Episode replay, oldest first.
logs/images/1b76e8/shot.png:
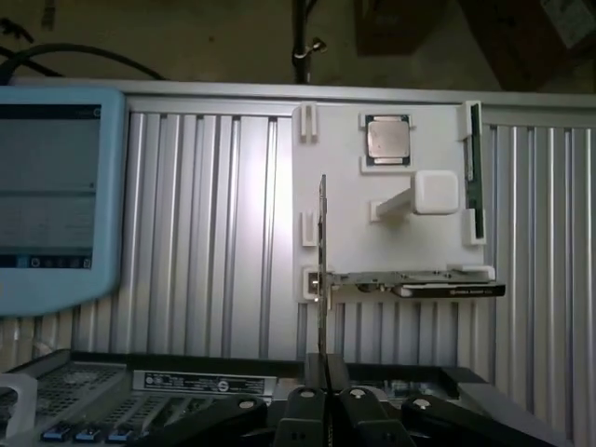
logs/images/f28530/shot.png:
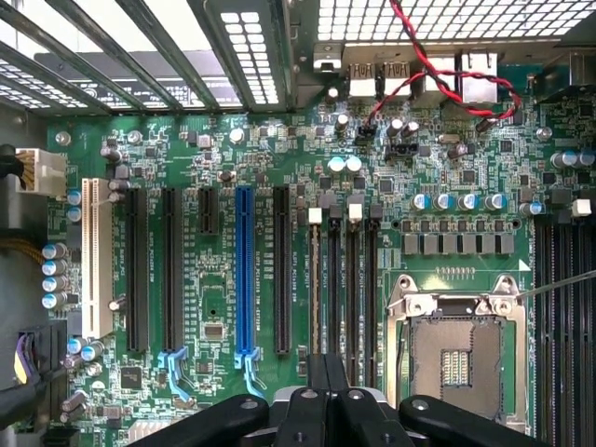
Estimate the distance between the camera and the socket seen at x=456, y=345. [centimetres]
20
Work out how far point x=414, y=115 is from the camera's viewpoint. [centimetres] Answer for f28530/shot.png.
21
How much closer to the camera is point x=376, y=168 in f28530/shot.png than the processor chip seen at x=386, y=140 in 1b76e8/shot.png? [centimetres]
16
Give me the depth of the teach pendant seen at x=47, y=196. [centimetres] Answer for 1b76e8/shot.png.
36
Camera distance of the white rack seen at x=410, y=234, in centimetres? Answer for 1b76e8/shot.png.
38
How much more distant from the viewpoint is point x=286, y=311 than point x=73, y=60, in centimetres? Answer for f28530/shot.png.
6
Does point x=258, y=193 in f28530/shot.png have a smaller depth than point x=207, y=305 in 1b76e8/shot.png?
Yes
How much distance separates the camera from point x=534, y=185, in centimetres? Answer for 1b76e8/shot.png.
39
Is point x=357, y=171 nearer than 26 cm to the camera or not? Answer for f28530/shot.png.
Yes
